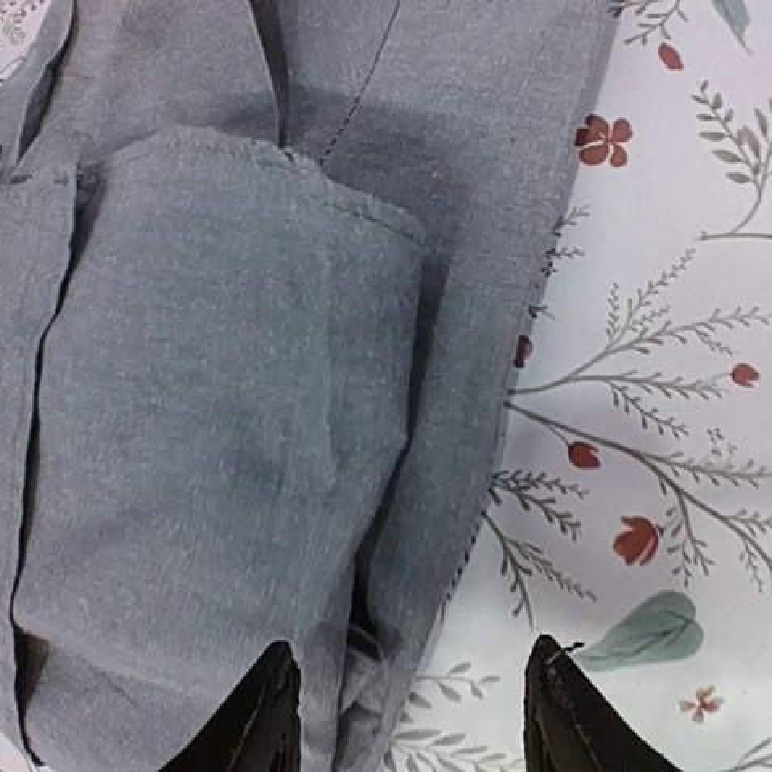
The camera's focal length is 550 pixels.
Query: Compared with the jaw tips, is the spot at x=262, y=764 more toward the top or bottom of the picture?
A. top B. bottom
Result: B.
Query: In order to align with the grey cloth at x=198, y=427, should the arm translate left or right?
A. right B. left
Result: B.
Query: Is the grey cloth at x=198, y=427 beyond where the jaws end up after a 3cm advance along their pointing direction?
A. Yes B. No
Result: A.
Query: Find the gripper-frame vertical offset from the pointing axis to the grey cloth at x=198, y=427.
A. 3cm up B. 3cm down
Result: A.
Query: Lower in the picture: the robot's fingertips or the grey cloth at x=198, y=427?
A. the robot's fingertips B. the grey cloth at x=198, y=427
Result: A.
